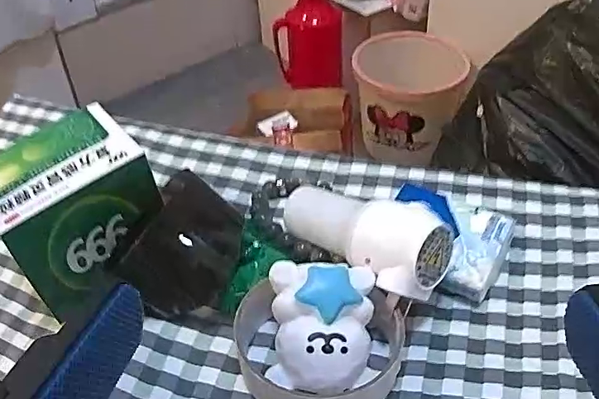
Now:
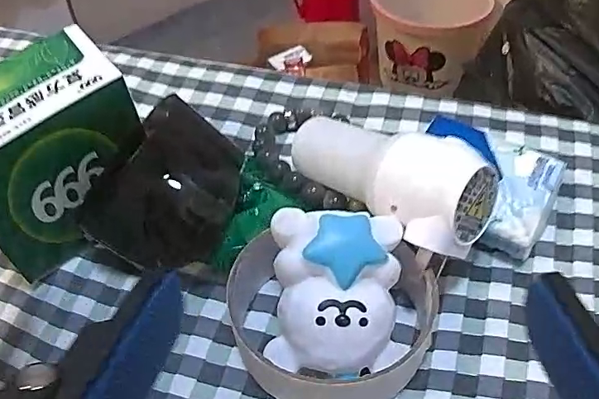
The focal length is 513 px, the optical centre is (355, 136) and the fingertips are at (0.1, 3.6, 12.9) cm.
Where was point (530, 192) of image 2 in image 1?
[484, 245]
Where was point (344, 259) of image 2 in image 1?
[328, 301]
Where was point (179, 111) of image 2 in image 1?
[193, 183]
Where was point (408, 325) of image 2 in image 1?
[381, 355]
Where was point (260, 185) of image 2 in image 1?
[258, 243]
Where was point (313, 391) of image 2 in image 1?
out of view
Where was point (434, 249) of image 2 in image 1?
[401, 292]
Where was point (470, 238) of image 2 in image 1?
[430, 283]
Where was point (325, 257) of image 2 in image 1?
[313, 299]
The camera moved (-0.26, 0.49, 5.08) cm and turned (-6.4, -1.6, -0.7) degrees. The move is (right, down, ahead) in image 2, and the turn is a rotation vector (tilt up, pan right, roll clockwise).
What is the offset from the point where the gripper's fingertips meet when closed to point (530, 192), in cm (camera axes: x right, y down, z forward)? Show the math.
Same point in image 1: (484, 245)
Lens distortion: too large to triangulate
Depth: about 23.1 cm
Right of the camera: about 8.3 cm
Down from the camera: about 2.6 cm
Offset = (right, down, depth) - fingertips = (8.3, 2.6, 23.1) - (0.1, 3.6, 12.9) = (8.2, -1.0, 10.2) cm
Between the fingers? no
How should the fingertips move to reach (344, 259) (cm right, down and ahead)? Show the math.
Same point in image 1: (328, 301)
Lens distortion: too large to triangulate
Depth: about 18.1 cm
Right of the camera: about -0.4 cm
Down from the camera: about 4.5 cm
Offset = (right, down, depth) - fingertips = (-0.4, 4.5, 18.1) - (0.1, 3.6, 12.9) = (-0.5, 0.9, 5.2) cm
Between the fingers? no
